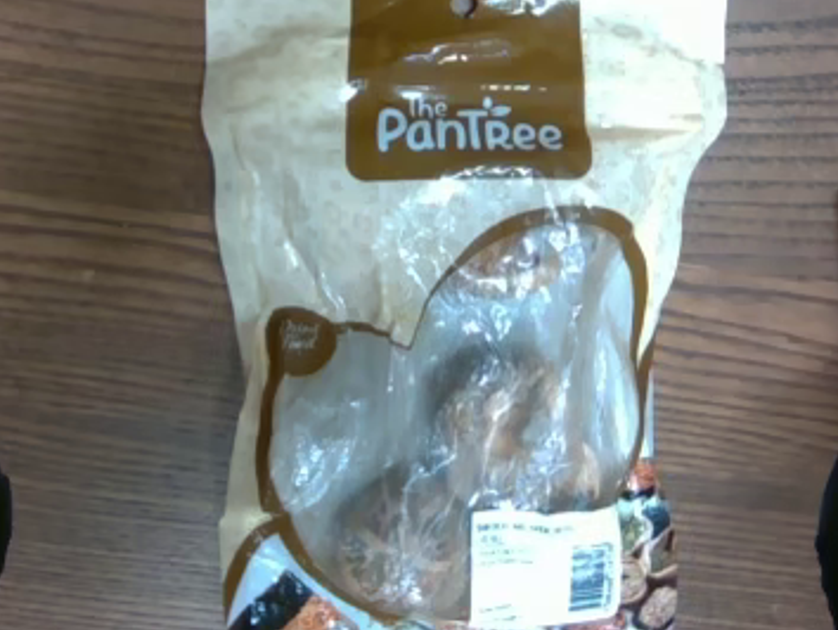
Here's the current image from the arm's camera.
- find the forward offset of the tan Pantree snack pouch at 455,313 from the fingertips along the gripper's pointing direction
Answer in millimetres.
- 120mm
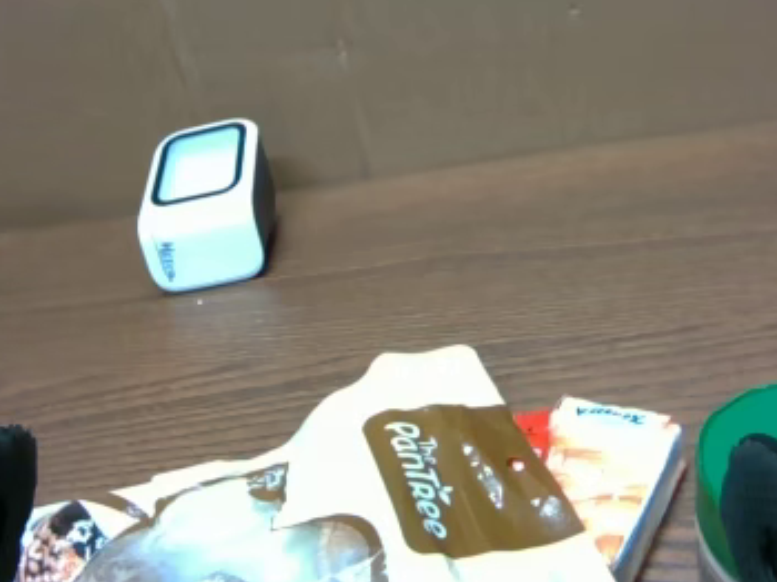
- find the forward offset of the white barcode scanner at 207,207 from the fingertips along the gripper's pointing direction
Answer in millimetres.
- 392mm
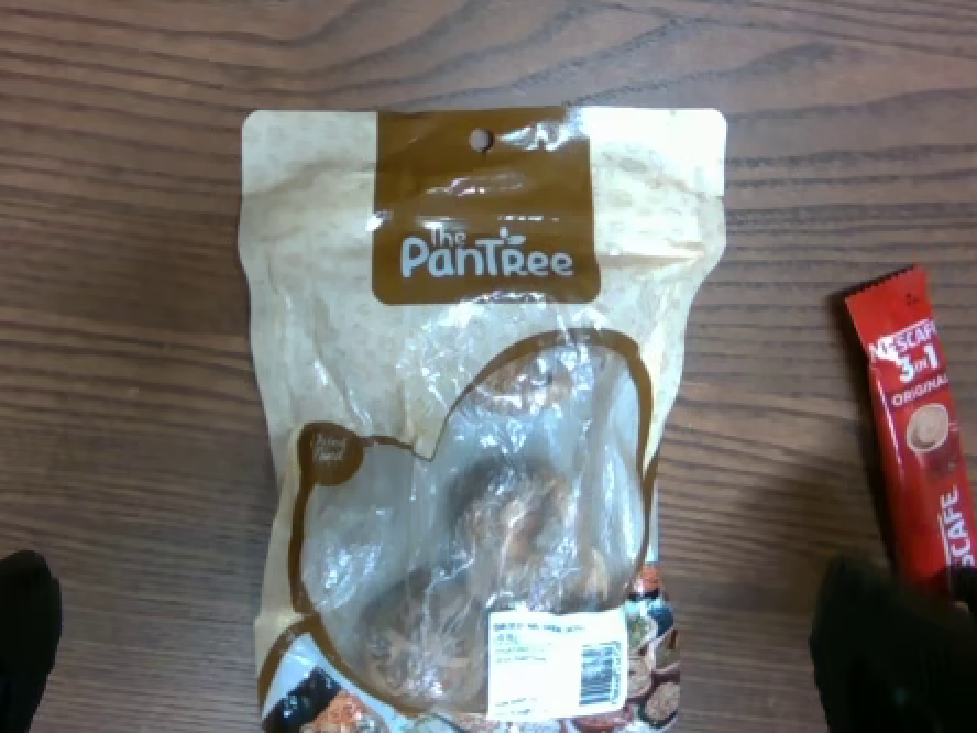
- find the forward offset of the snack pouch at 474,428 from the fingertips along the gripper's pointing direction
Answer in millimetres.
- 120mm
